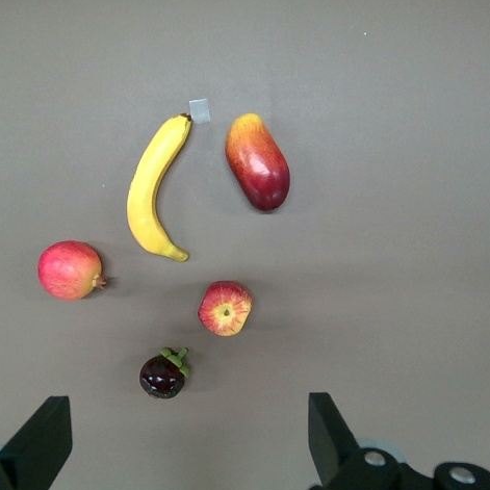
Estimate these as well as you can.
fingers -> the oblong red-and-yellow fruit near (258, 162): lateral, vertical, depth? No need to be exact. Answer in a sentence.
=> 58 mm to the right, 139 mm up and 327 mm forward to get there.
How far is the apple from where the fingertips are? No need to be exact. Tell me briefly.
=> Approximately 340 mm.
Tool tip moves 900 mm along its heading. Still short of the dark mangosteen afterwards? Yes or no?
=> No
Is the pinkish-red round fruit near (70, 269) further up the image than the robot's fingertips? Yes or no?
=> Yes.
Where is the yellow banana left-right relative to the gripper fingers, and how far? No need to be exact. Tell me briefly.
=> 75 mm to the left.
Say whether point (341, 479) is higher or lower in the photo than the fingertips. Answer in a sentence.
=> In the photo, point (341, 479) appears lower than the fingertips.
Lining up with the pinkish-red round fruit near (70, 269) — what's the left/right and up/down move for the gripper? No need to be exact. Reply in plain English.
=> 172 mm to the left and 10 mm up to line up with the pinkish-red round fruit near (70, 269).
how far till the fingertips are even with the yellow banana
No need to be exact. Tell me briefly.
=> 357 mm from the fingertips.
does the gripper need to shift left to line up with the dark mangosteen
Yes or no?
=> Yes
